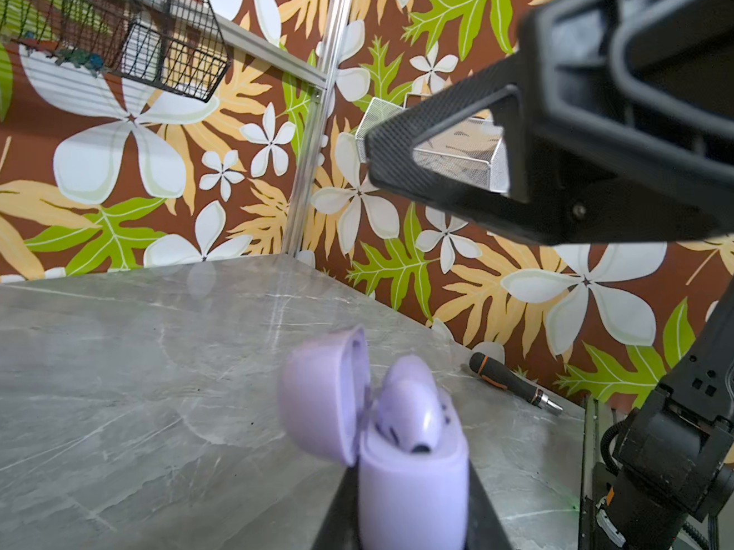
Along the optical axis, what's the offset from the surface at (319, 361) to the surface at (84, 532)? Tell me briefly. Roughly 203 mm farther from the camera.
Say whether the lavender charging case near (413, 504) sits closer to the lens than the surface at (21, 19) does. yes
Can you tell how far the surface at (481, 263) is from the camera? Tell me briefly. About 725 mm from the camera.
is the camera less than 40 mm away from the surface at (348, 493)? no
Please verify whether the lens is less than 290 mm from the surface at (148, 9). no
